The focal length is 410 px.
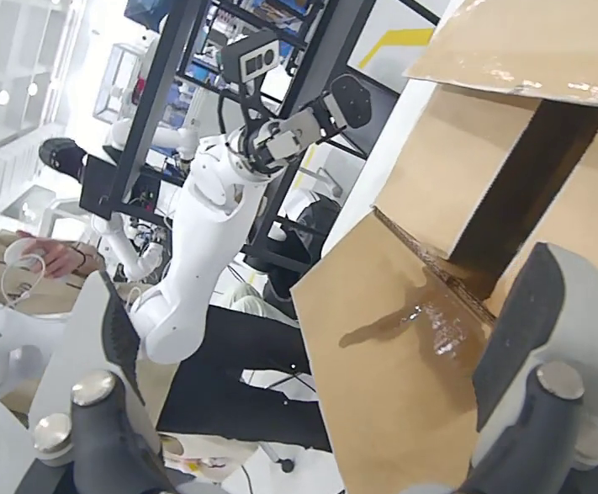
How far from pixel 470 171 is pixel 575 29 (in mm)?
113

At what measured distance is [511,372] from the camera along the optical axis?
0.254ft

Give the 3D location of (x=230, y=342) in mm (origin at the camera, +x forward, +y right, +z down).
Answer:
(1108, -182, 267)

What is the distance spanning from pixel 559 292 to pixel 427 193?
0.864 feet

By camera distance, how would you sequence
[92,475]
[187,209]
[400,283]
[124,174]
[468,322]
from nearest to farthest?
[92,475]
[468,322]
[400,283]
[187,209]
[124,174]

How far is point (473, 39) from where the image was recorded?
0.296m

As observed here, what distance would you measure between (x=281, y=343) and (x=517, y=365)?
1138mm

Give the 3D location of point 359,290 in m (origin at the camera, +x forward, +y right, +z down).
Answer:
(0.330, 0.048, 0.040)

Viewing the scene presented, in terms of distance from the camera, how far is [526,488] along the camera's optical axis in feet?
0.195

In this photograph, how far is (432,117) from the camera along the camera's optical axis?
35.9 centimetres

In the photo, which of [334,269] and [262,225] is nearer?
[334,269]

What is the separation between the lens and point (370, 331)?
297 mm

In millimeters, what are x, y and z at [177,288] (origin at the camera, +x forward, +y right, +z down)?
(649, -189, 71)

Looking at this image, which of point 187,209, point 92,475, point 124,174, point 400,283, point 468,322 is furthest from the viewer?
point 124,174

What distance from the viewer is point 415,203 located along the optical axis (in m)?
0.340

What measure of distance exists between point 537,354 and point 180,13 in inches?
35.76

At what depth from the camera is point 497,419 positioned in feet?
0.240

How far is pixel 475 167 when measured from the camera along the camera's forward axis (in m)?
0.291

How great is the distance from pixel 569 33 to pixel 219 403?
3.346 ft

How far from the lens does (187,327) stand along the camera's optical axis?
26.96 inches

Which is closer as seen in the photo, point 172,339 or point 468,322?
point 468,322

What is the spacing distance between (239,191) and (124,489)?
51.1 cm

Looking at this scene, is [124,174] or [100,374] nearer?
[100,374]
